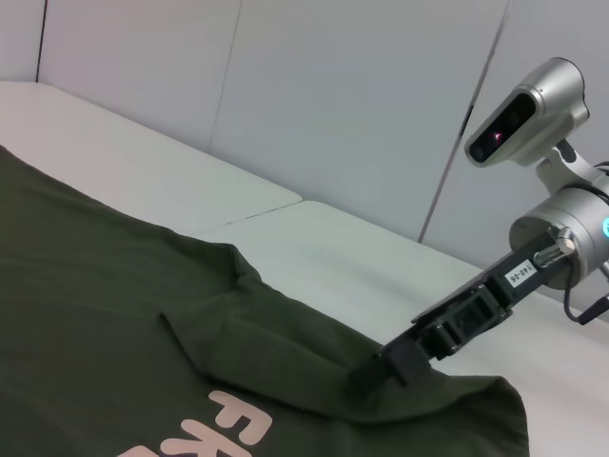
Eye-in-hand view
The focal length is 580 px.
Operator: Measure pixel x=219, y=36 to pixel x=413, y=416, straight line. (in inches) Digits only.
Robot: 28.0
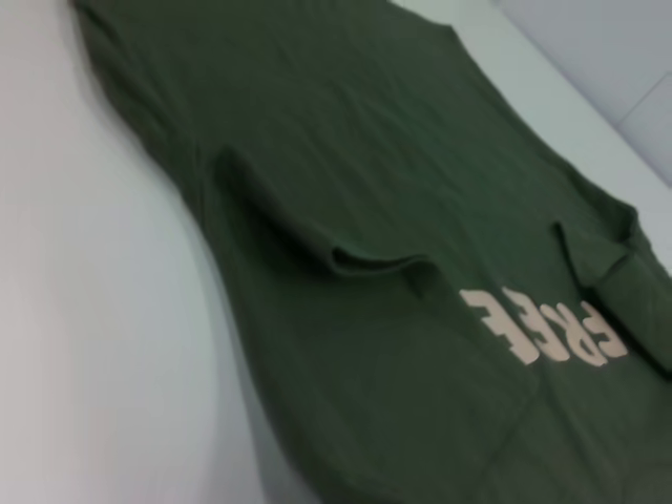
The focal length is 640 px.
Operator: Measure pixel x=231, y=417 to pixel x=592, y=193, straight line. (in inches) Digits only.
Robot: 20.3
